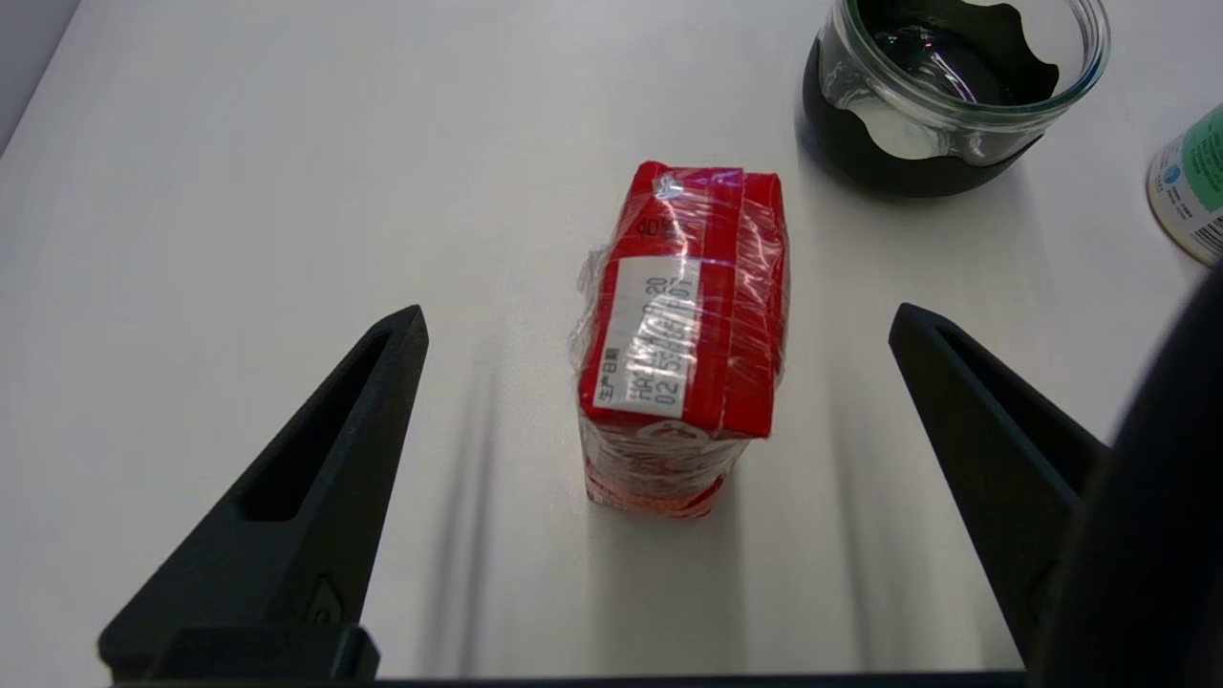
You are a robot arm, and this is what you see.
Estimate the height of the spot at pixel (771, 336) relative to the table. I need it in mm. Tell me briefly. Its height is 89 mm.
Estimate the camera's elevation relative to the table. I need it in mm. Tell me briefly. It's 178 mm up.
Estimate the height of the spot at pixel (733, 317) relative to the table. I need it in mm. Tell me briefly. Its height is 90 mm.
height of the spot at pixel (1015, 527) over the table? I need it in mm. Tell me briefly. It's 89 mm up.
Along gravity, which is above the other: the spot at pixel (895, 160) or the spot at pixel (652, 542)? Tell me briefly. The spot at pixel (895, 160) is higher.
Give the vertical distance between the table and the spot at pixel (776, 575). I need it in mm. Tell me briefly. Its height is 0 mm.
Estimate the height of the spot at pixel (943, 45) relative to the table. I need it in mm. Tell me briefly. Its height is 27 mm.
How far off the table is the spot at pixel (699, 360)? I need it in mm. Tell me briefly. Its height is 91 mm.
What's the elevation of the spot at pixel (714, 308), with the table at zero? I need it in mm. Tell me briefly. Its height is 91 mm.
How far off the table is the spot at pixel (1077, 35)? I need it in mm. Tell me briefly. It's 47 mm up.
